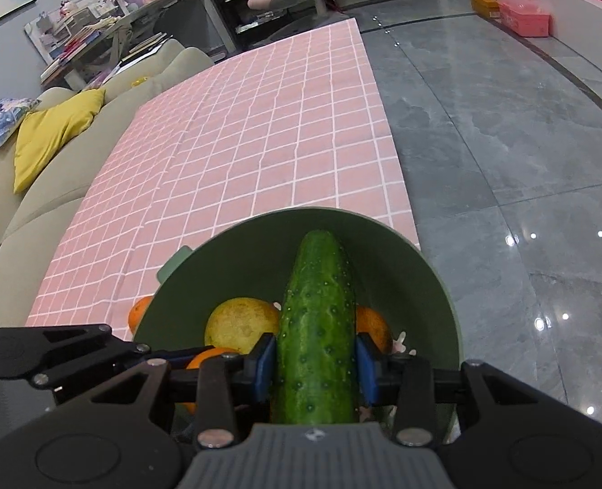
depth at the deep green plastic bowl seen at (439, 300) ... 6.0 inches
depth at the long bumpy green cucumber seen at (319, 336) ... 4.8 inches
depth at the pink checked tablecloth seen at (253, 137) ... 18.5 inches
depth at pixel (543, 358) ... 19.3 inches
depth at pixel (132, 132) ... 29.5 inches
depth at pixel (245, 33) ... 87.3 inches
